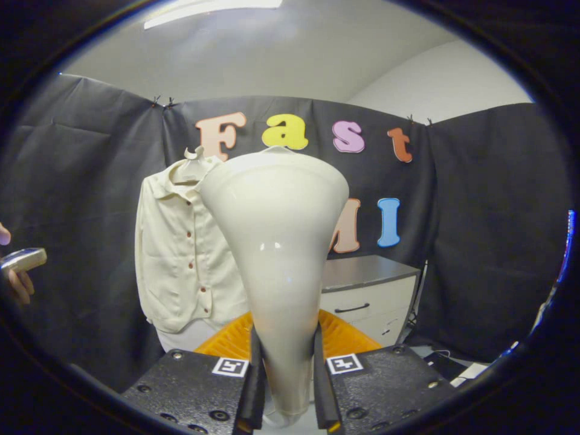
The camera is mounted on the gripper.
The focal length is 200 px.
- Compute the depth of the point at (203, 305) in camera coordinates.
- Its depth is about 0.48 meters.
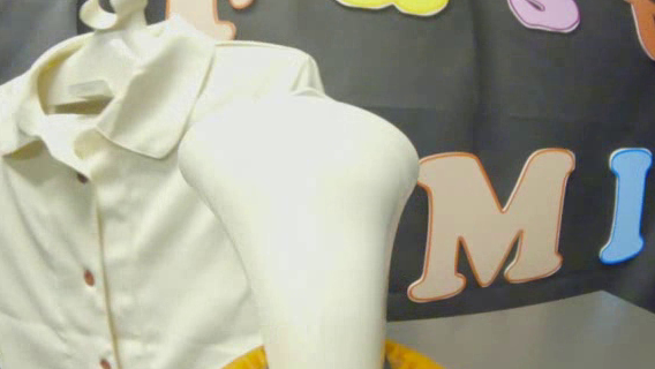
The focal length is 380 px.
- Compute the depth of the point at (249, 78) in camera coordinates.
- Its depth is about 0.29 meters.
